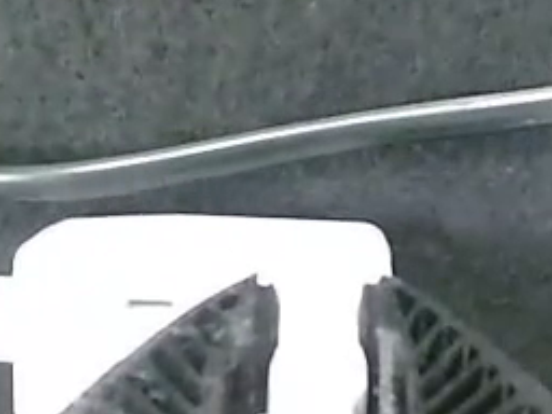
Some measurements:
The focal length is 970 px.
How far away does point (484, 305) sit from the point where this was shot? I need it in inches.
Point (484, 305) sits about 5.7 inches away.
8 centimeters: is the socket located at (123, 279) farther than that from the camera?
yes
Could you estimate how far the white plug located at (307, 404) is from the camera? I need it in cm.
About 12.6 centimeters from the camera.
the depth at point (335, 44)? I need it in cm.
Roughly 14.3 centimeters.
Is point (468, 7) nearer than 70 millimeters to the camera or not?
no
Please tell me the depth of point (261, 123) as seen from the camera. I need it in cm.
Close to 14.8 centimeters.
